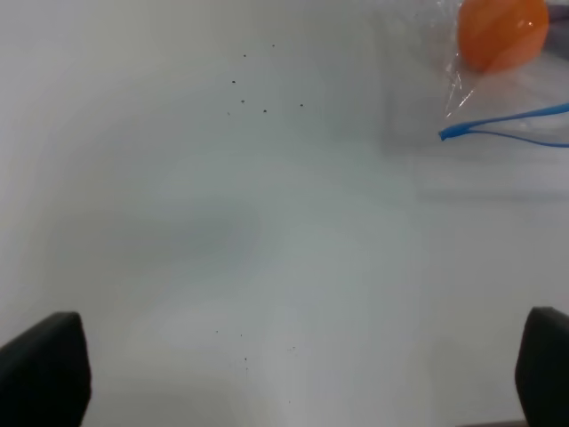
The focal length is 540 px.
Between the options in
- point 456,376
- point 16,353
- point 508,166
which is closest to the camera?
point 16,353

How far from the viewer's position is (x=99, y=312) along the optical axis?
0.402 metres

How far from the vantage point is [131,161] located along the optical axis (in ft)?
1.531

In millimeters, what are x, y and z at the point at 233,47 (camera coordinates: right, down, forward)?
(-54, -164, 524)

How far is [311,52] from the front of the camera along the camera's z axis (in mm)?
522

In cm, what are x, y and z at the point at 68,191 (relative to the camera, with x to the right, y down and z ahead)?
(-18.4, -2.1, 45.3)

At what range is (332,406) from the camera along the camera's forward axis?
35.9cm

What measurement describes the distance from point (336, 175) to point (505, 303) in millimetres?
168

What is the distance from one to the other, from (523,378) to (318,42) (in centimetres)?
45.5

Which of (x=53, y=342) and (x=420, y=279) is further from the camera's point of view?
(x=420, y=279)

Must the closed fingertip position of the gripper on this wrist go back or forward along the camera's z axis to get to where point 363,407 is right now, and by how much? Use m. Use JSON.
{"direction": "forward", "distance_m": 0.235}

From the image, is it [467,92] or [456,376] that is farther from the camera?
[467,92]

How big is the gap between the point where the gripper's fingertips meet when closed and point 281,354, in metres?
0.267

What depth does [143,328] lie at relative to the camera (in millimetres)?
395

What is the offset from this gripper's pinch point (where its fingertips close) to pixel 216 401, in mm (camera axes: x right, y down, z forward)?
(-52, 93, 239)

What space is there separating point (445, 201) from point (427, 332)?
12.0 centimetres

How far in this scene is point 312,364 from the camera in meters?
0.377

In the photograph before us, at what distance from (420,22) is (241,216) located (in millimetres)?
275

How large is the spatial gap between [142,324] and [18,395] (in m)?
0.312

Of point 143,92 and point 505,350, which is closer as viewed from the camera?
point 505,350

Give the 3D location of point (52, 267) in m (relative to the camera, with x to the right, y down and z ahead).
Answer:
(-0.183, 0.039, 0.422)

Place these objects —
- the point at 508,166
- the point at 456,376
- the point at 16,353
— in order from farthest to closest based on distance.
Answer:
the point at 508,166 → the point at 456,376 → the point at 16,353

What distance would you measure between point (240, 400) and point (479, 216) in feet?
0.789

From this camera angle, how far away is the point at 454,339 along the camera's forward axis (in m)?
0.386

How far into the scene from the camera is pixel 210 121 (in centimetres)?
48.6

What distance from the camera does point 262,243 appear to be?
1.422 feet

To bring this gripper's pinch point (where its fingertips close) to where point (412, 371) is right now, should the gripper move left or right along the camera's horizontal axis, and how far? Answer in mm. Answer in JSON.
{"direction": "right", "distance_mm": 81}
